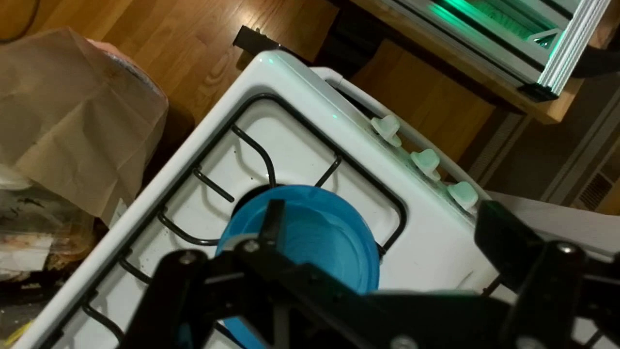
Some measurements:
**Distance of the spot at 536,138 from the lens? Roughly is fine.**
roughly 137 centimetres

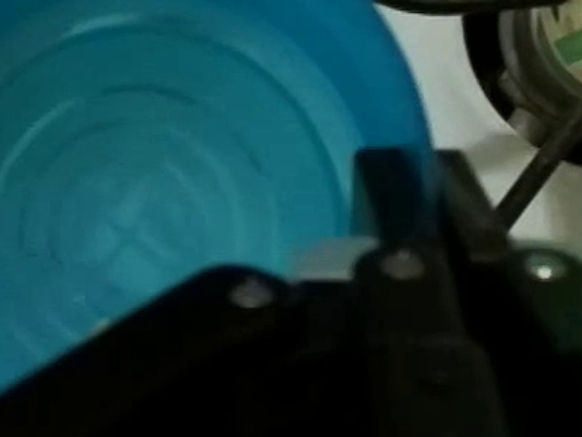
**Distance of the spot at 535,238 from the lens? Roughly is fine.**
roughly 36 centimetres

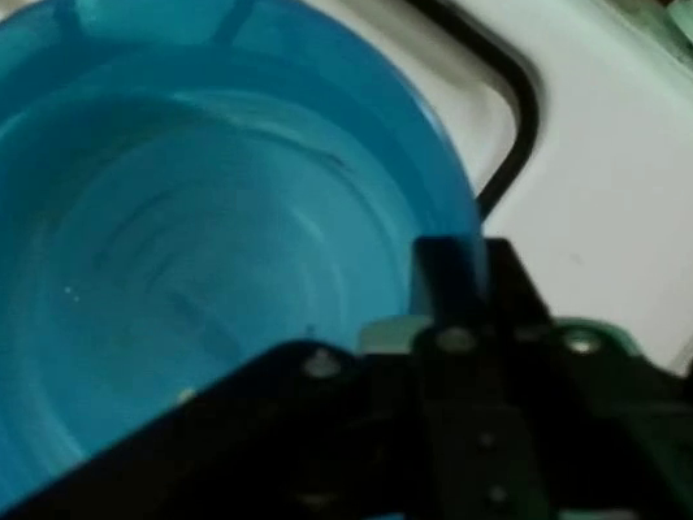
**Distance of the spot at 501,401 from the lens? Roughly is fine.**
roughly 11 centimetres

